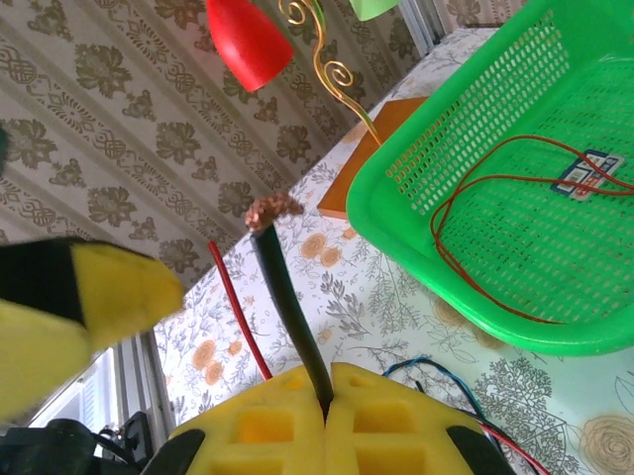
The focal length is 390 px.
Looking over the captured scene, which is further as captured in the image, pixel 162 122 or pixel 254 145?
pixel 254 145

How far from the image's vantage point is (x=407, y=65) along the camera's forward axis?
0.73 meters

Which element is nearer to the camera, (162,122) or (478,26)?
(162,122)

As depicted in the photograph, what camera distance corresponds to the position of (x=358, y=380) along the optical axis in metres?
0.08

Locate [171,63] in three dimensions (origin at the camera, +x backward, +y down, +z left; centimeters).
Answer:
(-54.8, -24.8, 21.1)

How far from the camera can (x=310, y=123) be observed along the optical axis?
0.69m

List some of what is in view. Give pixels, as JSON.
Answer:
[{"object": "black cable", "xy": [282, 287]}]

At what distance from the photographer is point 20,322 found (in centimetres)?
11.4

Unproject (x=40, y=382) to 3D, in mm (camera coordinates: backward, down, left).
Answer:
(-112, 43, 82)

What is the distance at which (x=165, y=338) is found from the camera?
57.5cm

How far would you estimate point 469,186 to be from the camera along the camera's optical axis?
411 mm

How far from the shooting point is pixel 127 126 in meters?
0.55

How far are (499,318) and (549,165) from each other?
22.9 centimetres

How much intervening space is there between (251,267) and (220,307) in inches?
2.77

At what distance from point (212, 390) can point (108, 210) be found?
324 millimetres

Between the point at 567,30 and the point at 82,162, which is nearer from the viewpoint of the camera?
the point at 567,30

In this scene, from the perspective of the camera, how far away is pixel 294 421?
0.07m

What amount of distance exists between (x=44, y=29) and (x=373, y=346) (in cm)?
54.0
